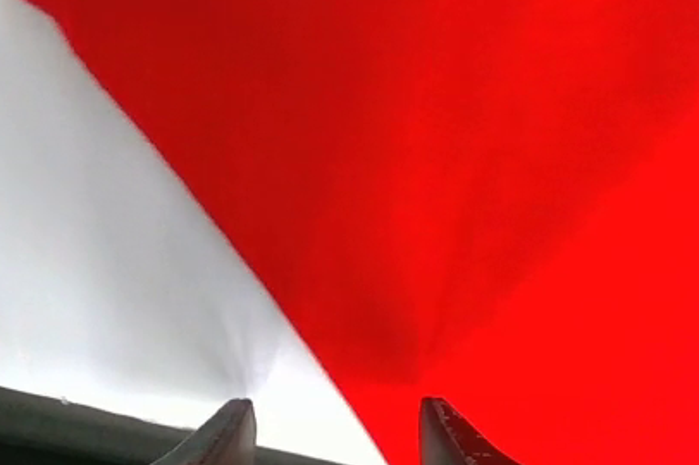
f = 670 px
sideways move needed to align with the red cloth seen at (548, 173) in metres? Roughly is fine. Reply in plain English.
=> The TCP must translate sideways to align with the red cloth, by 0.04 metres right.
How far must the jaws travel forward to reach the level of the red cloth in metres? Roughly is fine. Reply in plain English.
=> The gripper's remaining advance to be level with the red cloth is 0.03 metres.
